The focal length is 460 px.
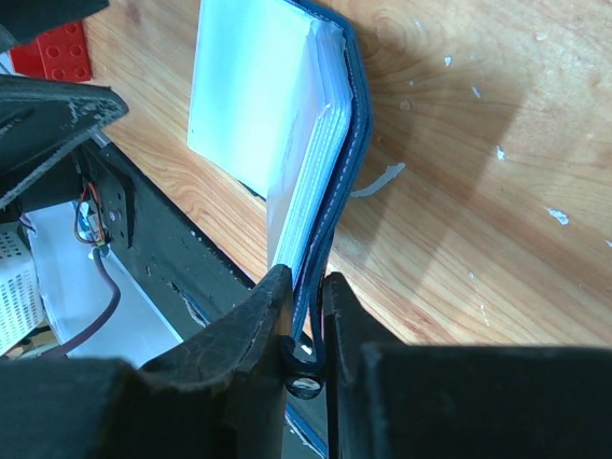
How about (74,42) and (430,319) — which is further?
(74,42)

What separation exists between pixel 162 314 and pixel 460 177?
32.6 cm

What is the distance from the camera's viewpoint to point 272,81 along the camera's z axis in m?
0.204

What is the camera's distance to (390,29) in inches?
6.31

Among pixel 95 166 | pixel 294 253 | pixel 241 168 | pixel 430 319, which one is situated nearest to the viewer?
pixel 294 253

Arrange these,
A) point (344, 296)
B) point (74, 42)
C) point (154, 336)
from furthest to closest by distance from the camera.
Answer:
point (154, 336) → point (74, 42) → point (344, 296)

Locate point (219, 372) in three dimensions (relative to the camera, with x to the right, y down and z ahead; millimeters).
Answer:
(-13, 21, 70)

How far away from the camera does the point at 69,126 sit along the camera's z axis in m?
0.199

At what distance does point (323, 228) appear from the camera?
137 millimetres

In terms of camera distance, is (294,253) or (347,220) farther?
(347,220)

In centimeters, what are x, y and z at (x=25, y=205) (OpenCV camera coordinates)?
(-24.0, -2.1, 40.3)

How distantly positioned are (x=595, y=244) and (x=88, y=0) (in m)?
0.268

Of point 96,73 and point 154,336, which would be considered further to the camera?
point 154,336

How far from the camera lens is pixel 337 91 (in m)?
0.128

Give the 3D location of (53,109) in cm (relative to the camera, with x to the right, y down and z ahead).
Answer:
(-10.2, -4.9, 18.9)

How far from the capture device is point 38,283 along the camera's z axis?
2.808ft

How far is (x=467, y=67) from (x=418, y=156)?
36 mm

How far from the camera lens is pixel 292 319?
0.455 feet

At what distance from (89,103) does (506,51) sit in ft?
0.527

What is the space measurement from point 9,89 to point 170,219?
0.586 ft

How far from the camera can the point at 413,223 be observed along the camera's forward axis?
18.0 centimetres

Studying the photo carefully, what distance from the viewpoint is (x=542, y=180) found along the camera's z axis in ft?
0.451

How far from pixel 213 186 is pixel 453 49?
178mm
